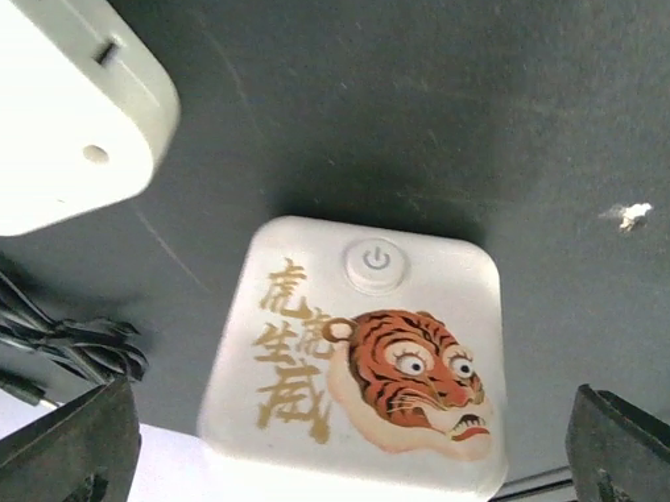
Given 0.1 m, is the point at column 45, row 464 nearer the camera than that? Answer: yes
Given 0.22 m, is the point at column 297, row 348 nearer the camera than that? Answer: yes
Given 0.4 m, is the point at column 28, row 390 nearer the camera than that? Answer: yes
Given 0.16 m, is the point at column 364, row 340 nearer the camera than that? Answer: yes
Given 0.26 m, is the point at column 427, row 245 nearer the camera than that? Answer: yes
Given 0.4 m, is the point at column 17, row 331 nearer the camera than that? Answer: yes
